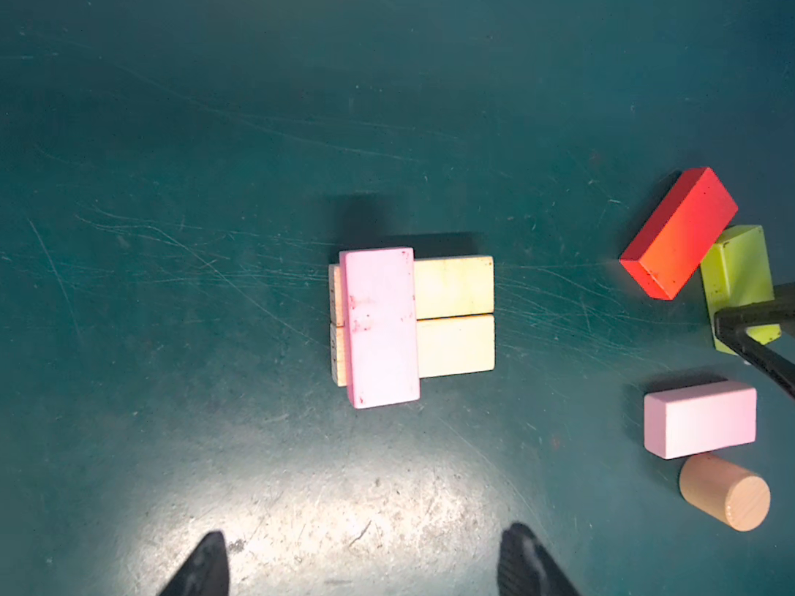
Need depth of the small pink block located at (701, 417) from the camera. 260 mm
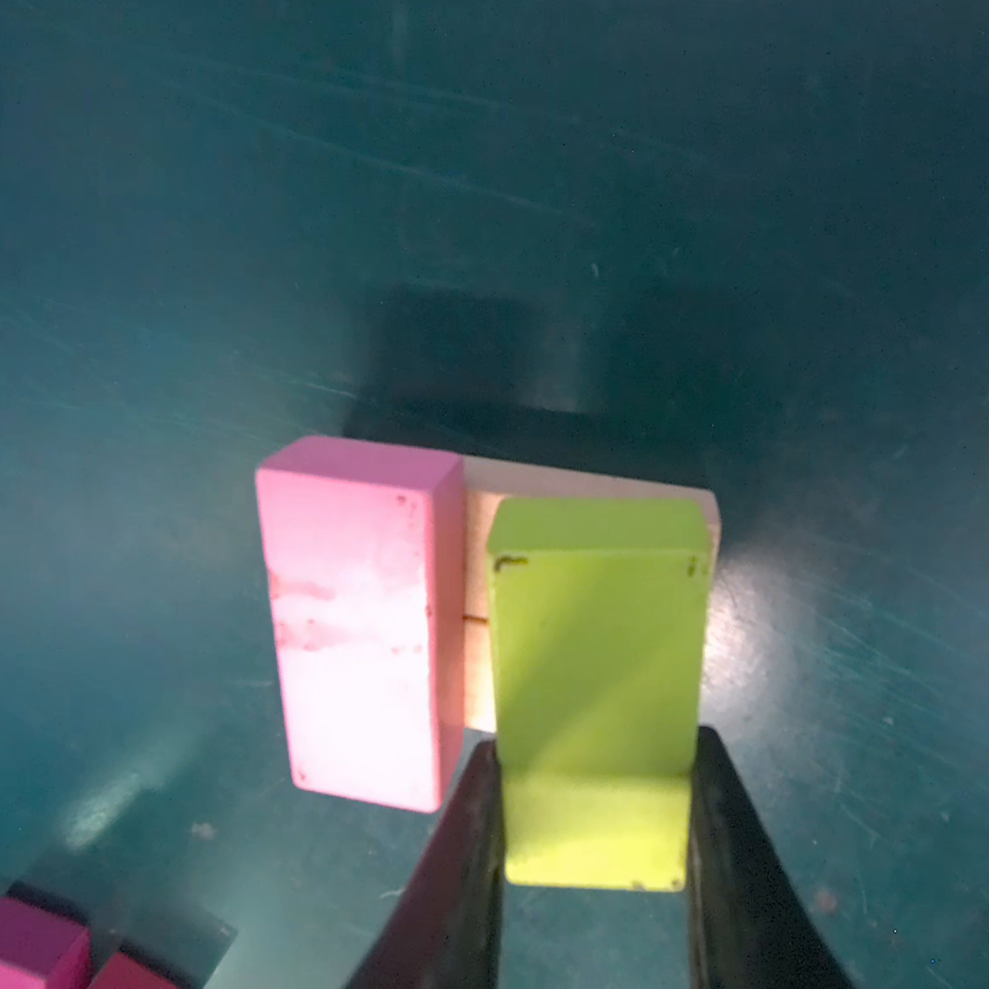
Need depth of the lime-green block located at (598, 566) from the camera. 71 mm
